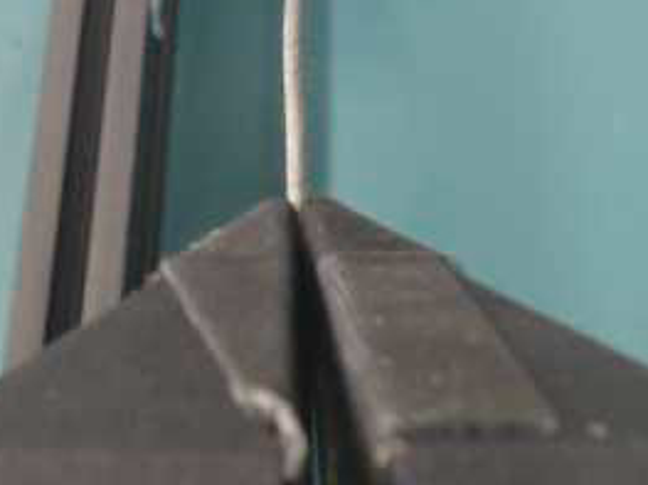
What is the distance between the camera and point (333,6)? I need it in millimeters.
Roughly 332mm.
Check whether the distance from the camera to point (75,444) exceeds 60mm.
yes
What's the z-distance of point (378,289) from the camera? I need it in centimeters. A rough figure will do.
Point (378,289) sits about 12cm away.
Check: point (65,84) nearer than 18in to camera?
yes
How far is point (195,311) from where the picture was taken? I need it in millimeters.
Around 112mm.
